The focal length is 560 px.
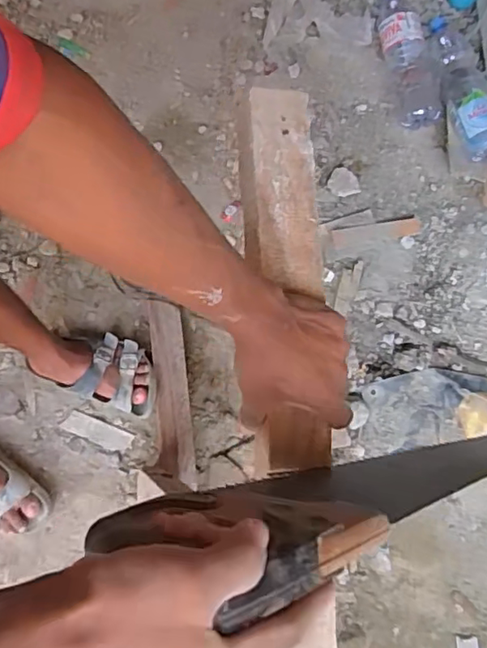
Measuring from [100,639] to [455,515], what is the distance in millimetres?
852

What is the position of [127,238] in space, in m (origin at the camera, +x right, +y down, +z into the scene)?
(-0.065, -0.050, 0.308)

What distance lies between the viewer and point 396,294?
3.509 ft

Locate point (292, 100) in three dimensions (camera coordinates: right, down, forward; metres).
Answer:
(0.043, -0.198, 0.465)

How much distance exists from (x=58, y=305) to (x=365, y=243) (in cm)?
61.1

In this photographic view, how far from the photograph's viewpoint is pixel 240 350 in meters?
0.418

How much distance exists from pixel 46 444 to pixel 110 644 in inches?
32.81

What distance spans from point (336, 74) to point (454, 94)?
0.254 metres

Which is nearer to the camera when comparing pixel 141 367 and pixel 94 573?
pixel 94 573

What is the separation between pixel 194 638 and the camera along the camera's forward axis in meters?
0.271

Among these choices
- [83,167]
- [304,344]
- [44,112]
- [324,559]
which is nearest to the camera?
[44,112]

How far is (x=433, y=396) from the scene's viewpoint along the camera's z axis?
102.0 cm

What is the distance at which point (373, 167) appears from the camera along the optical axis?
112.4 cm

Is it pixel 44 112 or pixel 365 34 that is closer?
pixel 44 112

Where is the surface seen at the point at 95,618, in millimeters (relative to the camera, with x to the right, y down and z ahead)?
(-66, 128, 272)

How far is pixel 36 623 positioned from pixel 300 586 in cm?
13.1

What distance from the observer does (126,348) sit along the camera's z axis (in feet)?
3.398

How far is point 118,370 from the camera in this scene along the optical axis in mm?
1021

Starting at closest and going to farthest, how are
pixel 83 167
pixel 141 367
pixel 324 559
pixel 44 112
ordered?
pixel 44 112
pixel 83 167
pixel 324 559
pixel 141 367

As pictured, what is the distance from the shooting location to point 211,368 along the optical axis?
3.482ft

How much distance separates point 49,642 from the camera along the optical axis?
0.269 meters

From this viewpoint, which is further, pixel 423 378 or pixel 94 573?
pixel 423 378

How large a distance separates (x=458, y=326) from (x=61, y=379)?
2.379ft
